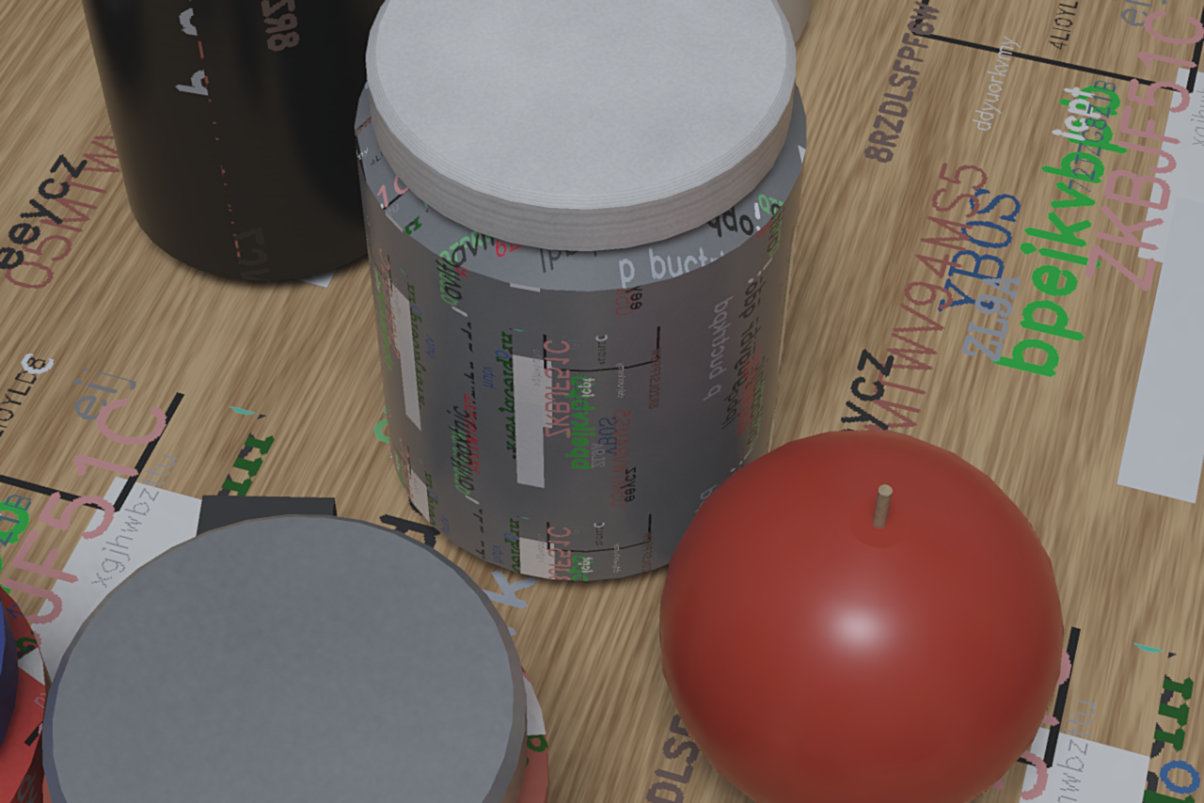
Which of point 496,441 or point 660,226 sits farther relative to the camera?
point 496,441

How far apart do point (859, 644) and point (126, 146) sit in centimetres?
22.4

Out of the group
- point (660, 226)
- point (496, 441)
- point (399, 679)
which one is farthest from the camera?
point (496, 441)

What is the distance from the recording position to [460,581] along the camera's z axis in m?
0.358

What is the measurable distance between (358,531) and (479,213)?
0.064 m

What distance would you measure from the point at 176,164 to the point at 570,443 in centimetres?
12.9

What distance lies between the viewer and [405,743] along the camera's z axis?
1.112ft

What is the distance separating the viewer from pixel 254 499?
1.491ft

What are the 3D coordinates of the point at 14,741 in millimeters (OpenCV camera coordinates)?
(-98, 57, 359)

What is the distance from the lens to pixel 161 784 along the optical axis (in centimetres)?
33.4

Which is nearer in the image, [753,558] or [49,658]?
[753,558]

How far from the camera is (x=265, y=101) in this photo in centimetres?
47.6

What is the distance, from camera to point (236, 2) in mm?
453

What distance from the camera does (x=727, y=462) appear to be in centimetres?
45.7

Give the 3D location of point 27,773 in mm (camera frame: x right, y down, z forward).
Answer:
(-96, 62, 359)

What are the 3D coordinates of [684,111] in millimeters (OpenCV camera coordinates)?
(15, -53, 395)

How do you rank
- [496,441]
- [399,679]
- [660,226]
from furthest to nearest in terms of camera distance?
[496,441] → [660,226] → [399,679]

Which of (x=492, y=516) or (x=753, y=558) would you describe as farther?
(x=492, y=516)

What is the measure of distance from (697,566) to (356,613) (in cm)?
8.0

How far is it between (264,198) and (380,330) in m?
0.068

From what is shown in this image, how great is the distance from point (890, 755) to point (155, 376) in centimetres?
21.0

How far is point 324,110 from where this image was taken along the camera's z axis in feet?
1.591

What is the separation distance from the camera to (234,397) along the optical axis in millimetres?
507
